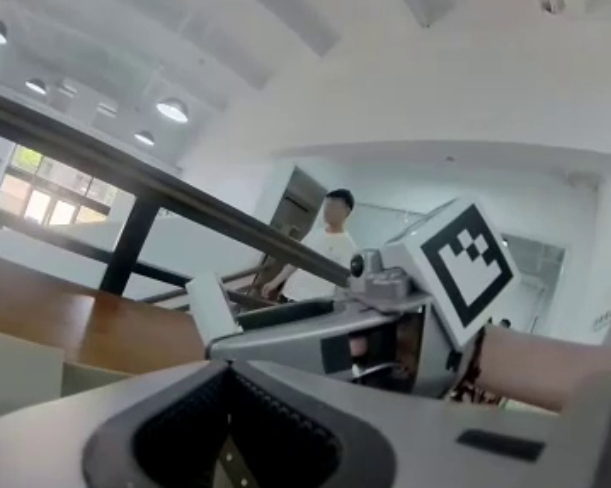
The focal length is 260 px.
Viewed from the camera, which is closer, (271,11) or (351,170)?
(271,11)

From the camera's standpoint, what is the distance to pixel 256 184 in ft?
11.578

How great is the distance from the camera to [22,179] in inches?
121.55

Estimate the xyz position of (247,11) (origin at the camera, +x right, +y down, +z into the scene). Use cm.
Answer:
(-50.0, -290.9, 249.8)

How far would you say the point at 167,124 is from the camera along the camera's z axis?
15.439 ft

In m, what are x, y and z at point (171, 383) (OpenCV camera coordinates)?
(-0.043, 0.049, 0.073)

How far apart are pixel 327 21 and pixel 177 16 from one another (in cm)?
203.9

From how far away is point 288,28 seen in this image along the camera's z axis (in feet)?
8.847

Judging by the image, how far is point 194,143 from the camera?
16.452 feet

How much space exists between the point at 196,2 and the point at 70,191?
4433 millimetres

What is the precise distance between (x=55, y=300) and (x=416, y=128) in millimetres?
2420

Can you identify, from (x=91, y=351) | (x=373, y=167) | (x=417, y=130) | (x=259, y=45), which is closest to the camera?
(x=91, y=351)

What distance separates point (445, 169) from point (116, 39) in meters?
5.363

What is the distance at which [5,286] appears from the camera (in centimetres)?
20.5

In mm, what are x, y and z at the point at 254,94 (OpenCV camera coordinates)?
(-756, -2616, 4048)

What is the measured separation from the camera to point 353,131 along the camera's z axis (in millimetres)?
2497

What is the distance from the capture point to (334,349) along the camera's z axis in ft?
0.427

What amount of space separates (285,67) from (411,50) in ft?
6.331

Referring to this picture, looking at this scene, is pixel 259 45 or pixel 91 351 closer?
pixel 91 351

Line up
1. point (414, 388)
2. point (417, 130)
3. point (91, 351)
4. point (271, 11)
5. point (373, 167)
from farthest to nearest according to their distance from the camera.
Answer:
1. point (373, 167)
2. point (271, 11)
3. point (417, 130)
4. point (91, 351)
5. point (414, 388)

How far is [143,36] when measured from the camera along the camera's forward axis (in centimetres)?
278.6

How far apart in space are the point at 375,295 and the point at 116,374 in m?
0.250

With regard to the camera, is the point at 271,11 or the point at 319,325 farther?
the point at 271,11
